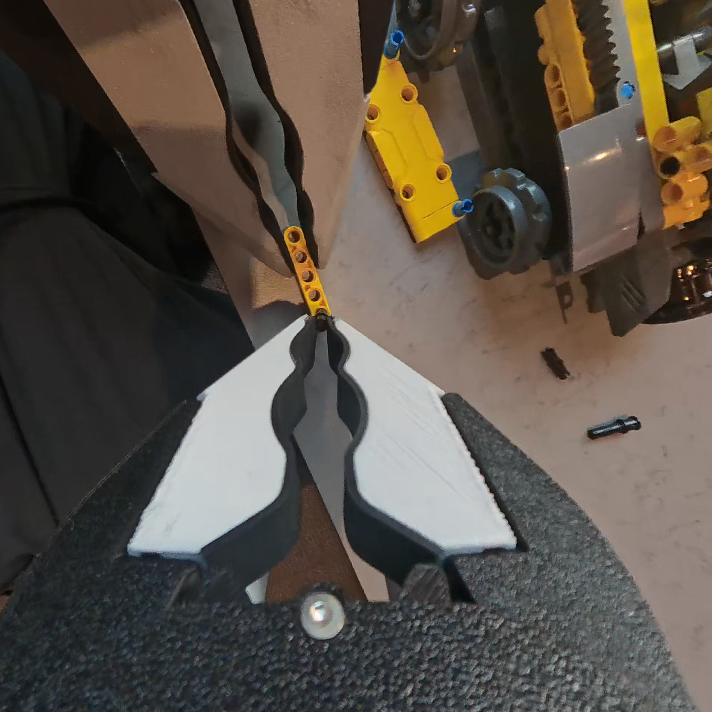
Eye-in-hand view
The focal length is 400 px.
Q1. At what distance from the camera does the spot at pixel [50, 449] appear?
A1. The range from the camera to the spot at pixel [50, 449] is 22.5 cm.

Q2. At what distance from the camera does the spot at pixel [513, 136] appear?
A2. The range from the camera to the spot at pixel [513, 136] is 15.7 cm.

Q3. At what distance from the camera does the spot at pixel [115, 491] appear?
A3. The range from the camera to the spot at pixel [115, 491] is 6.9 cm.

